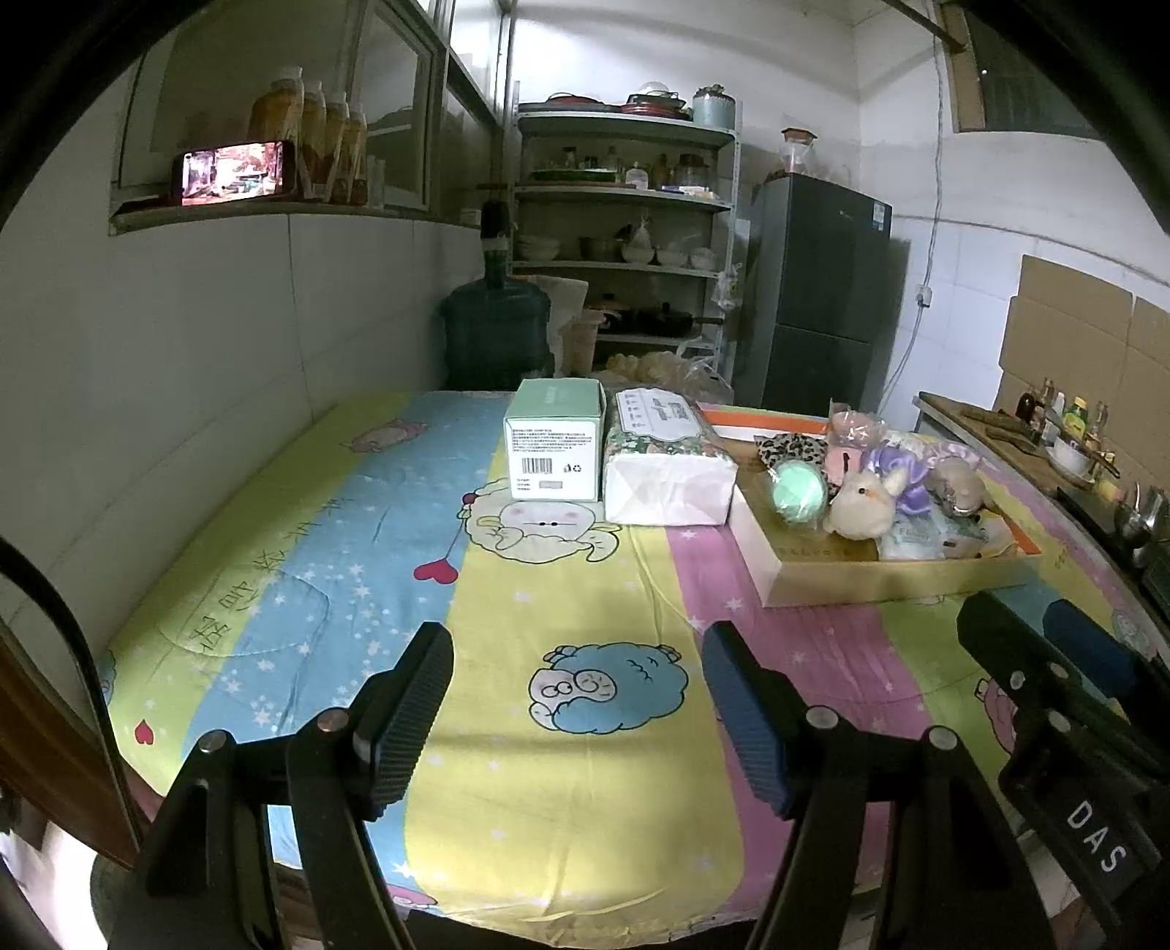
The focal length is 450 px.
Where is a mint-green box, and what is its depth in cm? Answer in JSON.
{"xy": [550, 449], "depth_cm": 29.8}
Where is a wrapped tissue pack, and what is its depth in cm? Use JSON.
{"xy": [670, 468], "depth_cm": 27.4}
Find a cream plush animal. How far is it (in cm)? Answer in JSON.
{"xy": [867, 504], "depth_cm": 25.7}
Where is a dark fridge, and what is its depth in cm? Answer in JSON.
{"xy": [818, 291], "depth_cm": 159.9}
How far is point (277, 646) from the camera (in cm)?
19.5
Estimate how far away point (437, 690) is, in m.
0.098
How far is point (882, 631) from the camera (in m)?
0.214
